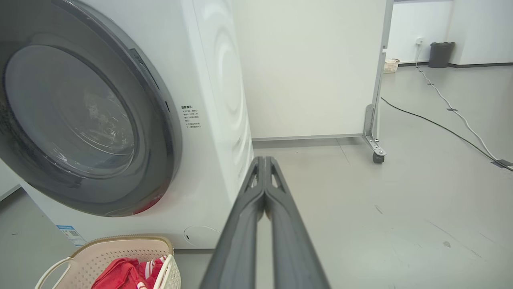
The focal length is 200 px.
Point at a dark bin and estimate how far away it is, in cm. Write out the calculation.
Location: (440, 54)
Edge pixels: (430, 53), (450, 56)
Size in pixels = sqrt((450 - 430)^2 + (56 - 53)^2) = 20 px
Actual size: about 20.8 cm
Depth = focal length * actual size / size in pixels = 200 * 20.8 / 20 = 208.0 cm
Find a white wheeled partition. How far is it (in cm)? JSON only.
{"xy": [304, 68], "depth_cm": 78.2}
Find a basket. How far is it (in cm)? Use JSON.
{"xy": [96, 249], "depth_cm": 47.7}
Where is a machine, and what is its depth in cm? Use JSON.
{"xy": [208, 100], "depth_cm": 33.7}
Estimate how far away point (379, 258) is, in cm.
48.3
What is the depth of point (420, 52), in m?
2.294
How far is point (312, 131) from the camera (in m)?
0.931
